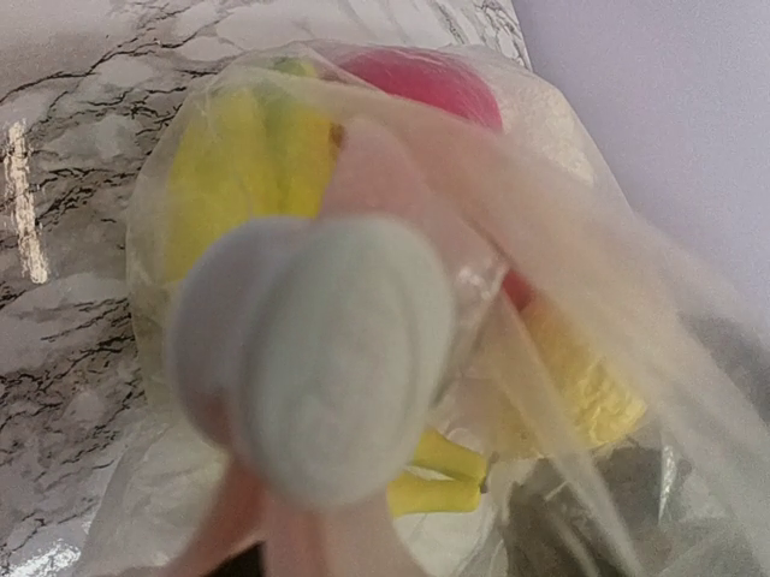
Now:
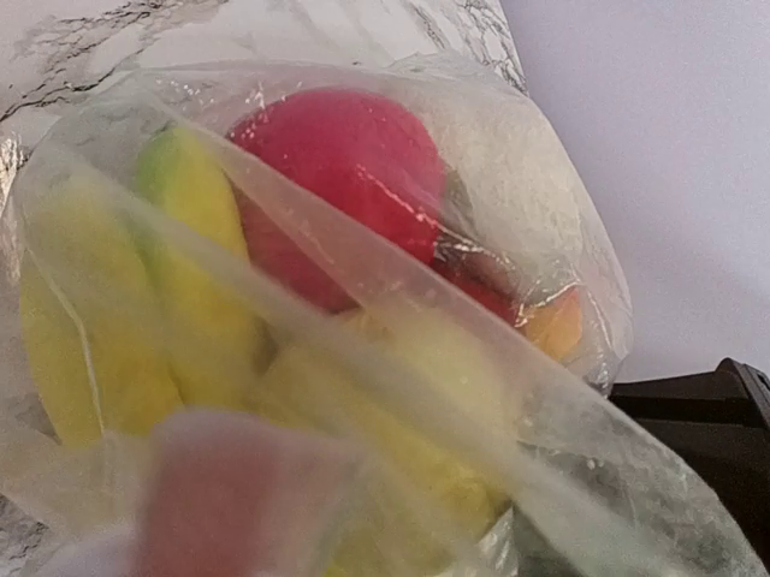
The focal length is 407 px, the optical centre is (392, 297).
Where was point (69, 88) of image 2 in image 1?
[158, 44]
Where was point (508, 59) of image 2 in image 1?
[519, 57]
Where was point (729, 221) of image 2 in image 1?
[725, 214]
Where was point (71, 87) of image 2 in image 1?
[160, 43]
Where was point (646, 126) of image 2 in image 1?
[647, 123]
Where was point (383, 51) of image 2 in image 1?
[412, 42]
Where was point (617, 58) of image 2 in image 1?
[621, 59]
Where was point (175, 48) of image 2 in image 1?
[245, 23]
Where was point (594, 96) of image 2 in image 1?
[599, 95]
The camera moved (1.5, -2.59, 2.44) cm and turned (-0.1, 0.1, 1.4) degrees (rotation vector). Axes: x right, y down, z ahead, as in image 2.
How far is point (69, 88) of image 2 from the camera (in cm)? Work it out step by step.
Match in image 1: (158, 44)
Lens distortion: too large to triangulate
Estimated depth ~ 9.4 cm
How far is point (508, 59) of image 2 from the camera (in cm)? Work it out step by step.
Match in image 1: (519, 57)
Lens distortion: too large to triangulate
Estimated depth ~ 38.8 cm
